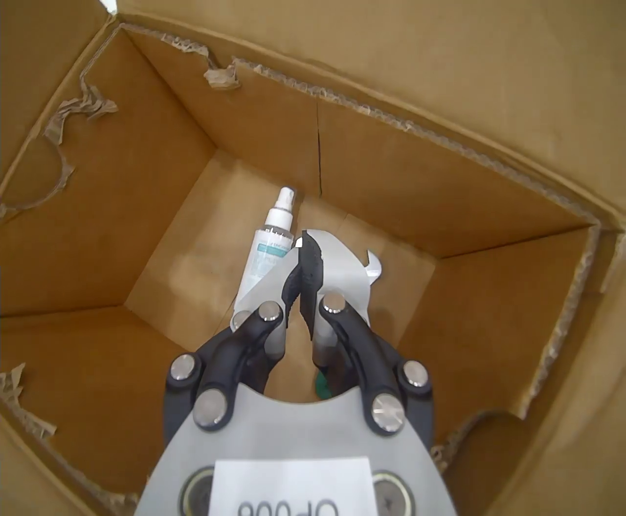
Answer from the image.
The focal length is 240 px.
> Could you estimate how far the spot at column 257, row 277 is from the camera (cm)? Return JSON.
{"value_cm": 23.6}
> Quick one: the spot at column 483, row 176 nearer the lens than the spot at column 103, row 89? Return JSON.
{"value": true}
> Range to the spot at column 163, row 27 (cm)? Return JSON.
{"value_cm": 13.0}
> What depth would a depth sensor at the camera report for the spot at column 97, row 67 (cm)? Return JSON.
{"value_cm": 14.0}
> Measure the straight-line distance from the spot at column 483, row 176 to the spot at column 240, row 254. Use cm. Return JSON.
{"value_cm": 22.9}
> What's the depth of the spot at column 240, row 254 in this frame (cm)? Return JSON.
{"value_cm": 26.7}
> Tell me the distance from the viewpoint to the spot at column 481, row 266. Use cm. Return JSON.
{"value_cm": 16.5}
